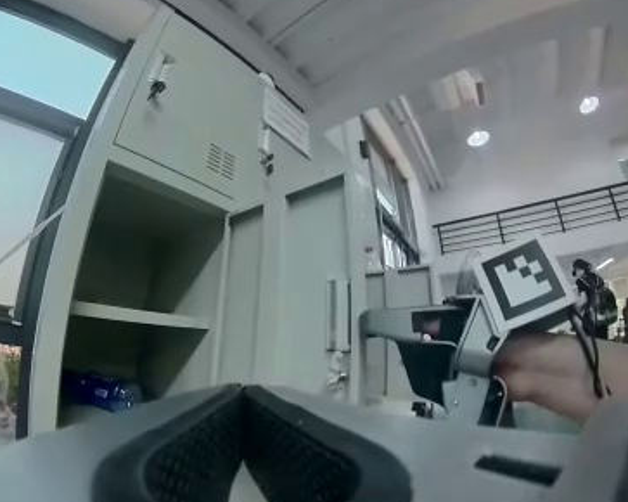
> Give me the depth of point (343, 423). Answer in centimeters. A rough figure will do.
Maybe 8 centimetres.
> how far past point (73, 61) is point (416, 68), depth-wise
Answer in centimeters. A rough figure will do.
About 73 centimetres further away.
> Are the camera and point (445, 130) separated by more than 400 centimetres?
yes
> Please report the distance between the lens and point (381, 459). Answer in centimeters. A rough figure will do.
About 6 centimetres from the camera.
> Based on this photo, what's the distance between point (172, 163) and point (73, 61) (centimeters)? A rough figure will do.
That's roughly 122 centimetres.
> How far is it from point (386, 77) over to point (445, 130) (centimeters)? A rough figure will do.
They're about 491 centimetres apart.
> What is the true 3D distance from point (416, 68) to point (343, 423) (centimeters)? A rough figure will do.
Somewhere around 195 centimetres.
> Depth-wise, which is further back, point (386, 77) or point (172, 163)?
point (386, 77)
